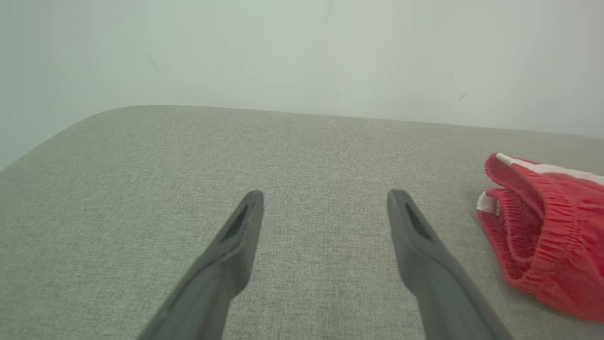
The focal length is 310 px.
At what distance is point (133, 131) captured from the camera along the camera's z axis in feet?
1.26

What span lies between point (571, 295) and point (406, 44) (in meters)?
0.48

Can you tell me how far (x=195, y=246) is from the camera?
21.9cm

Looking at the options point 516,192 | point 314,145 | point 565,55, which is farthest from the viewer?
point 565,55

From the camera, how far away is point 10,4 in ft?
1.80

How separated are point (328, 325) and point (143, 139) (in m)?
0.30

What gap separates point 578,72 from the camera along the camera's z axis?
1.780ft

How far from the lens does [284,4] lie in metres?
0.53

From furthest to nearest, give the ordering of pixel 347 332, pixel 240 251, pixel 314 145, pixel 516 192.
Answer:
pixel 314 145 → pixel 516 192 → pixel 347 332 → pixel 240 251

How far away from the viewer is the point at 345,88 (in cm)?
58.9

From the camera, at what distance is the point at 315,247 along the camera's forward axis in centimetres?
21.8

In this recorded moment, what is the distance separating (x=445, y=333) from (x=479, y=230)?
20.6 cm

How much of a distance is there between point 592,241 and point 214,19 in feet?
1.91

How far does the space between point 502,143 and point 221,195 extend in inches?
13.59

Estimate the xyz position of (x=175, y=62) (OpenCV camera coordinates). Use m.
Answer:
(-0.230, -0.196, 0.585)

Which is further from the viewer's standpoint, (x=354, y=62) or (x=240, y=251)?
(x=354, y=62)

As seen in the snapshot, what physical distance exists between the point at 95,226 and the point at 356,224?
19.9 centimetres

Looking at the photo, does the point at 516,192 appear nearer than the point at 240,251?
No

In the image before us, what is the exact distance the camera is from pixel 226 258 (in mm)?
79

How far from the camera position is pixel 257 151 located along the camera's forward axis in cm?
33.2

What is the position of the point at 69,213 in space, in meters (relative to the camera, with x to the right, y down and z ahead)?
(-0.187, 0.035, 0.251)

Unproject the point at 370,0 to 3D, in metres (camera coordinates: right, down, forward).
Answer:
(0.114, -0.282, 0.518)

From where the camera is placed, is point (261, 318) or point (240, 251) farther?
point (261, 318)
